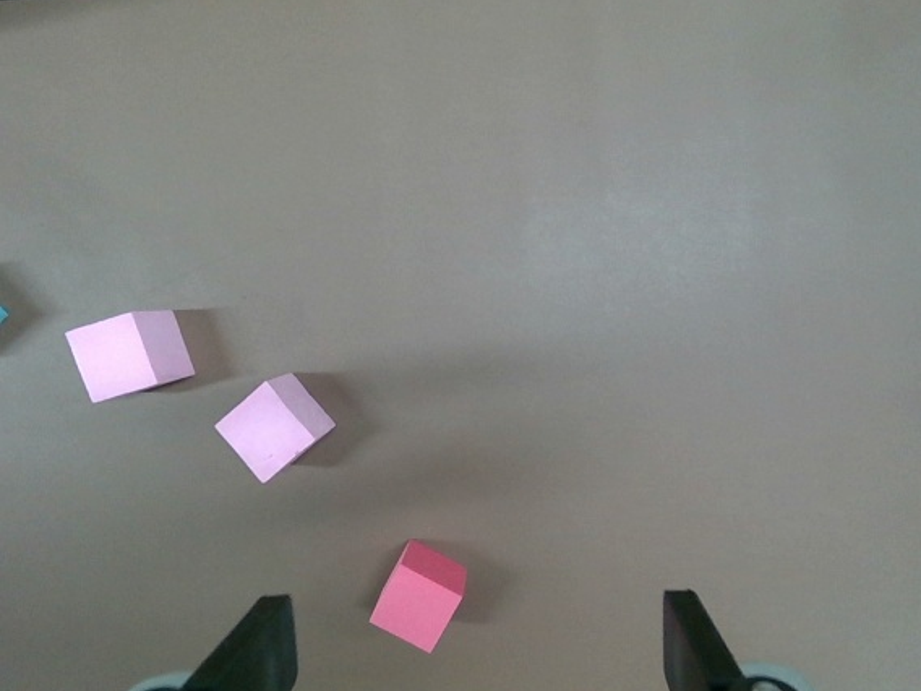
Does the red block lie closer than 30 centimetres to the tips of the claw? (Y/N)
N.
